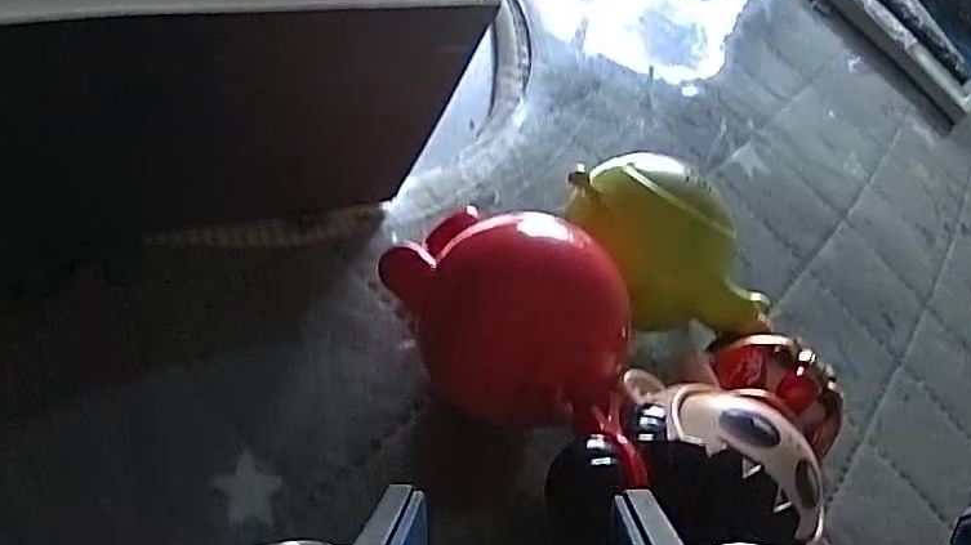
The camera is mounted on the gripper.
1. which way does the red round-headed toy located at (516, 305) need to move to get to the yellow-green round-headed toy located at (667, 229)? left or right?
Right.
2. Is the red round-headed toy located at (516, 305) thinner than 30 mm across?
No.
